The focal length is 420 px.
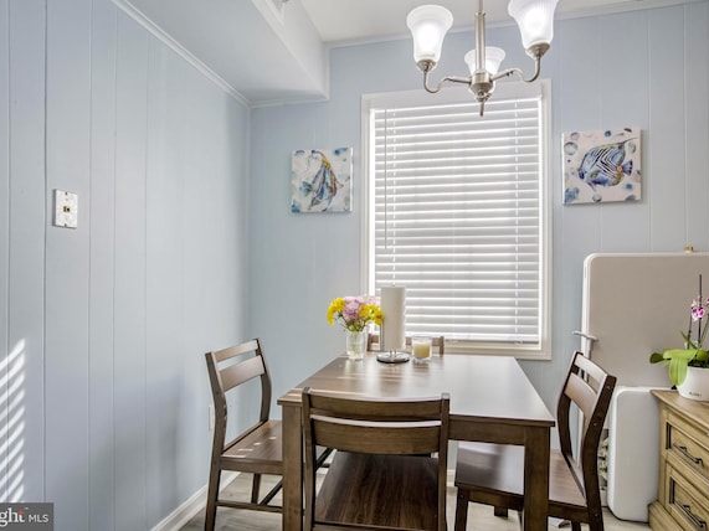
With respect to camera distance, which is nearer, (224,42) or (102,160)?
(102,160)

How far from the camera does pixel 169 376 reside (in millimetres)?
2034

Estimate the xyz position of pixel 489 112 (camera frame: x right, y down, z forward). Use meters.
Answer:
(0.81, -0.91, 2.47)

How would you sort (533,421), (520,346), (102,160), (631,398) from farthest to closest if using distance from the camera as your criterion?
1. (520,346)
2. (631,398)
3. (102,160)
4. (533,421)

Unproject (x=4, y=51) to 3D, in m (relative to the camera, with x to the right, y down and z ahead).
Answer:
(-1.07, -0.65, 1.30)

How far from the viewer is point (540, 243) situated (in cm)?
238

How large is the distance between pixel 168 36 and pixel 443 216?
1.72 m

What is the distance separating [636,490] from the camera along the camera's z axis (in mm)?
1979

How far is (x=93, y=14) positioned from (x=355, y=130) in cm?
144

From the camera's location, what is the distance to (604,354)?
2121 mm

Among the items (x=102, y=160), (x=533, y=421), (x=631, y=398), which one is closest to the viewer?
(x=533, y=421)

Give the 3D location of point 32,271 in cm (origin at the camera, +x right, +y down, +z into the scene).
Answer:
(-105, 2, 139)

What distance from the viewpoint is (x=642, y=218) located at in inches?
87.8

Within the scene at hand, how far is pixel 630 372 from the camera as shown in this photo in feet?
6.87

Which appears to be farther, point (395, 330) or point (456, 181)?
point (456, 181)

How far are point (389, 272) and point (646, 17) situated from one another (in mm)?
2002

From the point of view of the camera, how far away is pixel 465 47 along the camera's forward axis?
2.48 metres

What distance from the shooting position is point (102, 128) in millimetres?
1664

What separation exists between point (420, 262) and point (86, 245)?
1.72 meters

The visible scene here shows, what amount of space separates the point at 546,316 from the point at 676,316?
60 centimetres

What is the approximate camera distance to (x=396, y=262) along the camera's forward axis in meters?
2.61

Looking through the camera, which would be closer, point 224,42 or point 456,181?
point 224,42

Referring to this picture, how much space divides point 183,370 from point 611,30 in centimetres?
296
